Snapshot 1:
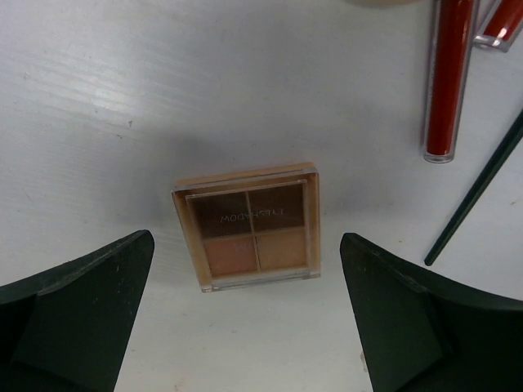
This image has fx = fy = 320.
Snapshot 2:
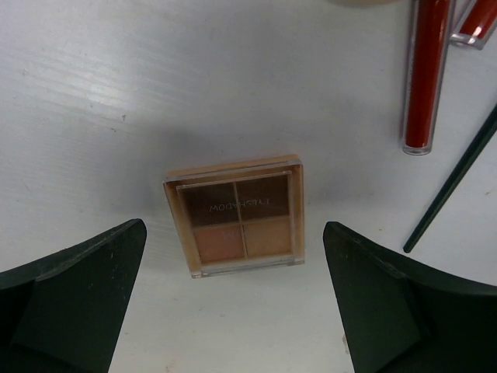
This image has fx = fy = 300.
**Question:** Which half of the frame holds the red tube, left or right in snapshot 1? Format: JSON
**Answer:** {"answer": "right"}

